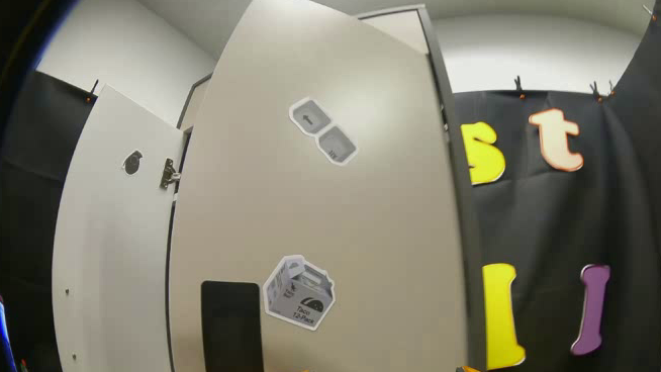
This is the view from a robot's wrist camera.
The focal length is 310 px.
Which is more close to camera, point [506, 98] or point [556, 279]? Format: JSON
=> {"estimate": "point [556, 279]"}
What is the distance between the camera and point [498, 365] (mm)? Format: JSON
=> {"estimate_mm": 534}
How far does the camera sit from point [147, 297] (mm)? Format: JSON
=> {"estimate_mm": 408}
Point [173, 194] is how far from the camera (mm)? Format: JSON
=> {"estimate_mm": 522}
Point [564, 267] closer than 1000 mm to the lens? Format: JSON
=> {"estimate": true}
